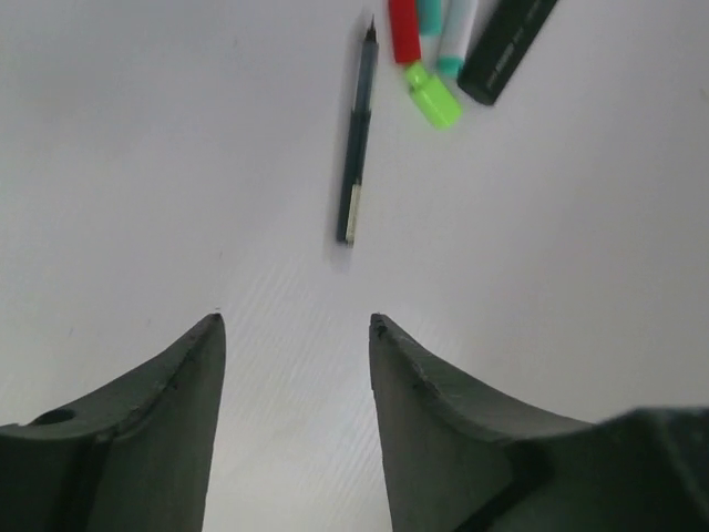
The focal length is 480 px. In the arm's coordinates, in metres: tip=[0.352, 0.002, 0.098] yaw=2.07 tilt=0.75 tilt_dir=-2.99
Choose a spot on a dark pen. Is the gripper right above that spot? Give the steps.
Dark pen: at (352, 174)
Spot straight below the gripper: (242, 271)
Offset right in the image ≈ 0.054 m
Offset up in the image ≈ 0.047 m
Image right, in the arm's axes = (cos(yaw), sin(yaw)) = (cos(2.07), sin(2.07)) = (-0.479, 0.878)
Image up, in the arm's axes = (-sin(yaw), cos(yaw)) = (-0.878, -0.479)
Move = offset right × image right + offset up × image up = 0.054 × (-0.479, 0.878) + 0.047 × (-0.878, -0.479) = (-0.067, 0.025) m
New position = tip + move = (0.352, 0.002) + (-0.067, 0.025) = (0.285, 0.027) m
Distance to move = √((-0.067)² + 0.025²) = 0.072 m
Lined up (within 0.02 m)? 0.072 ≥ 0.02, so no
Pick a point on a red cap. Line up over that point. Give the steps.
Red cap: at (408, 41)
Spot straight below the gripper: (242, 271)
Offset right in the image ≈ 0.080 m
Offset up in the image ≈ 0.109 m
Image right, in the arm's axes = (cos(yaw), sin(yaw)) = (cos(2.07), sin(2.07)) = (-0.479, 0.878)
Image up, in the arm's axes = (-sin(yaw), cos(yaw)) = (-0.878, -0.479)
Move = offset right × image right + offset up × image up = 0.080 × (-0.479, 0.878) + 0.109 × (-0.878, -0.479) = (-0.134, 0.018) m
New position = tip + move = (0.352, 0.002) + (-0.134, 0.018) = (0.218, 0.020) m
Distance to move = √((-0.134)² + 0.018²) = 0.135 m
Lined up to begin with (within 0.02 m)? 0.135 ≥ 0.02, so no
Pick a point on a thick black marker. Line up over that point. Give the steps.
Thick black marker: at (490, 71)
Spot straight below the gripper: (242, 271)
Offset right in the image ≈ 0.125 m
Offset up in the image ≈ 0.098 m
Image right, in the arm's axes = (cos(yaw), sin(yaw)) = (cos(2.07), sin(2.07)) = (-0.479, 0.878)
Image up, in the arm's axes = (-sin(yaw), cos(yaw)) = (-0.878, -0.479)
Move = offset right × image right + offset up × image up = 0.125 × (-0.479, 0.878) + 0.098 × (-0.878, -0.479) = (-0.146, 0.063) m
New position = tip + move = (0.352, 0.002) + (-0.146, 0.063) = (0.206, 0.065) m
Distance to move = √((-0.146)² + 0.063²) = 0.159 m
Lined up to begin with (within 0.02 m)? 0.159 ≥ 0.02, so no
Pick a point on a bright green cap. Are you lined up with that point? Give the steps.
Bright green cap: at (431, 94)
Spot straight below the gripper: (242, 271)
Offset right in the image ≈ 0.093 m
Offset up in the image ≈ 0.086 m
Image right, in the arm's axes = (cos(yaw), sin(yaw)) = (cos(2.07), sin(2.07)) = (-0.479, 0.878)
Image up, in the arm's axes = (-sin(yaw), cos(yaw)) = (-0.878, -0.479)
Move = offset right × image right + offset up × image up = 0.093 × (-0.479, 0.878) + 0.086 × (-0.878, -0.479) = (-0.120, 0.040) m
New position = tip + move = (0.352, 0.002) + (-0.120, 0.040) = (0.232, 0.042) m
Distance to move = √((-0.120)² + 0.040²) = 0.126 m
Lined up (within 0.02 m)? 0.126 ≥ 0.02, so no
